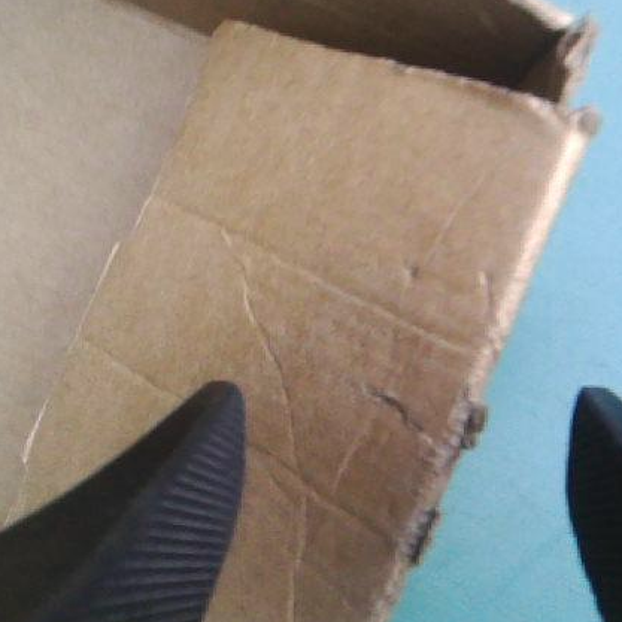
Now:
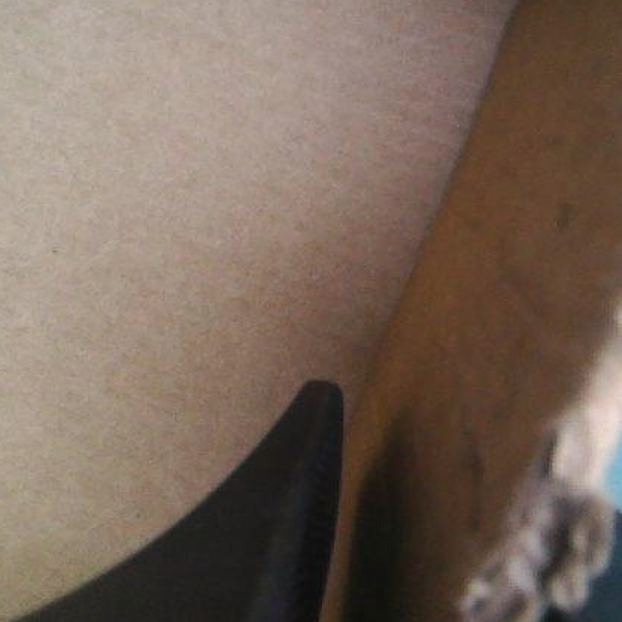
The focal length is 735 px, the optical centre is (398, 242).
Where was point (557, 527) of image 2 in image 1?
on the gripper
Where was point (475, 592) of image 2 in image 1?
moved
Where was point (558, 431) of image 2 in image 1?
moved
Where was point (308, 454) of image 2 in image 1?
on the gripper
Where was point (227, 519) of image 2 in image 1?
on the gripper
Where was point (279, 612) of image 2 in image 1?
on the gripper
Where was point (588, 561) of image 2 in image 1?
on the gripper
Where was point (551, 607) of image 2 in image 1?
on the gripper
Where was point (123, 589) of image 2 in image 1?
on the gripper
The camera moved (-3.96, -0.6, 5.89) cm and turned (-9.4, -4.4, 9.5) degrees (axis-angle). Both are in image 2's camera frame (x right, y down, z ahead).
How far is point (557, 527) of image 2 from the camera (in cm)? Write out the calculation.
In image 1: it moves with the camera, so can't triangulate
Depth by eye ≈ 6.3 cm
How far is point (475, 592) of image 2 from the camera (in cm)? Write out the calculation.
In image 1: it moved, so can't triangulate
Depth by eye ≈ 6.6 cm
